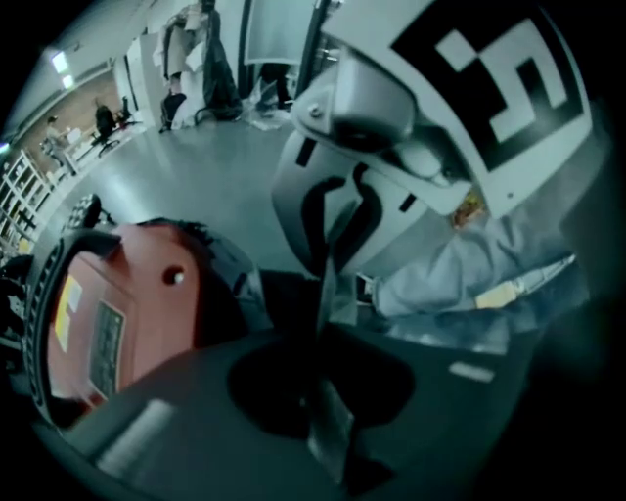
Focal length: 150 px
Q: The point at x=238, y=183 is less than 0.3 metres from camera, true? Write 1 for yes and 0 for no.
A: 0
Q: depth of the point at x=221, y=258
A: 0.13 metres
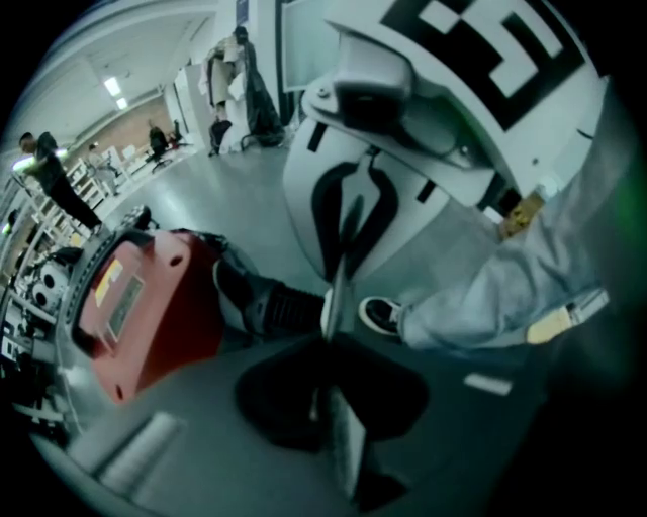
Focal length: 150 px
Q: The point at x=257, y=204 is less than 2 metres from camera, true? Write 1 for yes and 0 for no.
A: 1
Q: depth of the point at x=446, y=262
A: 0.60 metres
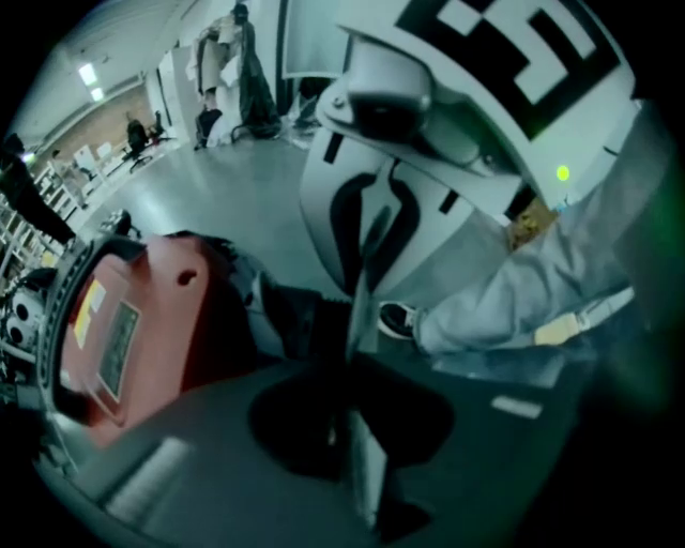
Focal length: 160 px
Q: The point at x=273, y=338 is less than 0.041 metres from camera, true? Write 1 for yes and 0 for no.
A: 0
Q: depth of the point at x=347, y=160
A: 0.08 metres
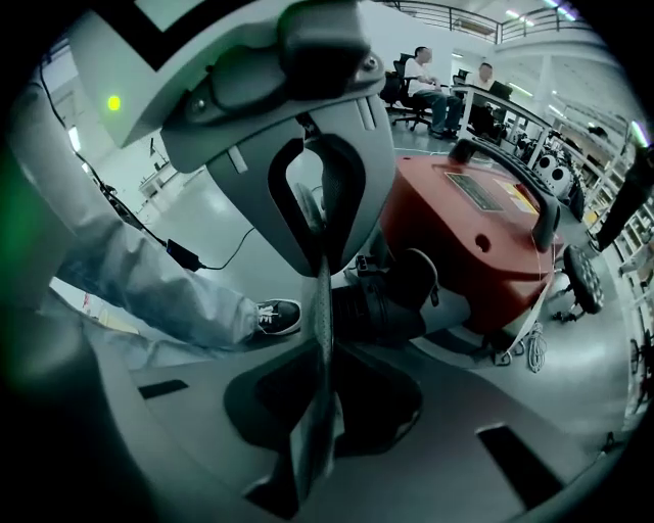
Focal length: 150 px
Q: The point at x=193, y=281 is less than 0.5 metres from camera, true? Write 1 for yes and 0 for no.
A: 1
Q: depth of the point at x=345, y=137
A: 0.07 metres
